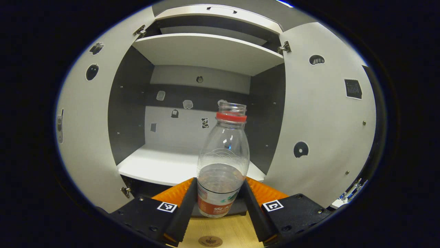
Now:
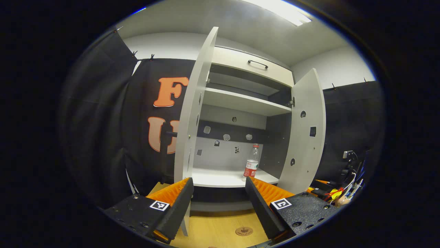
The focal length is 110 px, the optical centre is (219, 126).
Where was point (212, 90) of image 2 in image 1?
[148, 36]
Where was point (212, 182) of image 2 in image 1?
[151, 171]
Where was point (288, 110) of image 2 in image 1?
[279, 57]
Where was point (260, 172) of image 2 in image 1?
[238, 158]
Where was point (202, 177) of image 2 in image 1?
[143, 163]
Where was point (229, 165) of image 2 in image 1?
[194, 146]
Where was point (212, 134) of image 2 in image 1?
[169, 101]
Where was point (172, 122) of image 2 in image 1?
hidden
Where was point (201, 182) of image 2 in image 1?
[135, 170]
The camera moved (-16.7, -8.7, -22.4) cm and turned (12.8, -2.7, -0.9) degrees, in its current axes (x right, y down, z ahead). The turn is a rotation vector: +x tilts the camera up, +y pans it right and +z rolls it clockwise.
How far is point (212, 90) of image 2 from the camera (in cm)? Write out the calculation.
Match in image 1: (148, 36)
Lens distortion: too large to triangulate
Depth by eye ~ 45.1 cm
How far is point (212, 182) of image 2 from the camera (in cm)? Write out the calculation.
Match in image 1: (151, 171)
Lens distortion: too large to triangulate
Depth by eye ~ 45.0 cm
